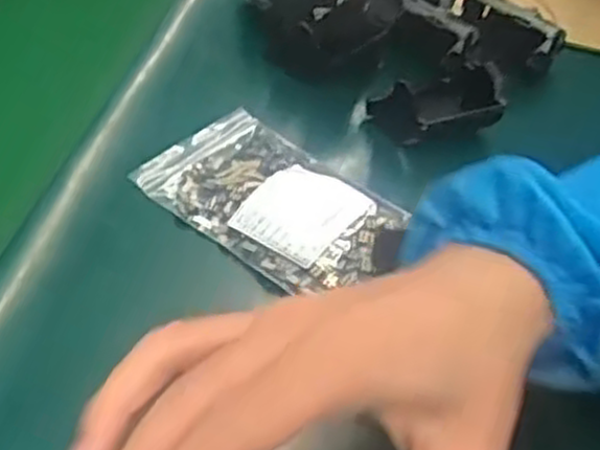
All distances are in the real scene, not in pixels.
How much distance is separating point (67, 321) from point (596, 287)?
0.216 metres

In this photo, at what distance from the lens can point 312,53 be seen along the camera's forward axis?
54.8 cm

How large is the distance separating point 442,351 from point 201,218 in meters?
0.187

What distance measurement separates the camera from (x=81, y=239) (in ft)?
1.324

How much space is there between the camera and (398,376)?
0.260 metres

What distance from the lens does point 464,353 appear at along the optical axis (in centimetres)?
27.9

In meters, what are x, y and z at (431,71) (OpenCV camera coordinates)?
(0.084, -0.103, 0.557)

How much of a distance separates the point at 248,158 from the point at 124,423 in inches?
9.44

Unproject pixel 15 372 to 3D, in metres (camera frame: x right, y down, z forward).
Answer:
(-0.124, 0.064, 0.343)

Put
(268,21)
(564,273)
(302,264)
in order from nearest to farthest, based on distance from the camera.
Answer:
(564,273) → (302,264) → (268,21)

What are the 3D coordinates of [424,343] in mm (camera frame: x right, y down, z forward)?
(38, 37, 273)

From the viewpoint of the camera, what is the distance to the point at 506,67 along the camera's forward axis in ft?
2.006

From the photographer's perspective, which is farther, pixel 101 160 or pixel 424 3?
pixel 424 3

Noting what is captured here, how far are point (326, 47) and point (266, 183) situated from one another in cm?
14.2

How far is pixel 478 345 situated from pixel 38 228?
8.81 inches

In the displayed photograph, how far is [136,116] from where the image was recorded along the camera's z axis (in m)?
0.492

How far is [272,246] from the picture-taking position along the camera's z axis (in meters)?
0.417

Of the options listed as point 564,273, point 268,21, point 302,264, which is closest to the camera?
point 564,273

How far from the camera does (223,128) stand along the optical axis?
1.577 feet

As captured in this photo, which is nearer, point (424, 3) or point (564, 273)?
point (564, 273)

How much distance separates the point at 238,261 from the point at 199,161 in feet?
0.240

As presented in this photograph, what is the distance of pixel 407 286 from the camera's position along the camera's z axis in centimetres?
29.6
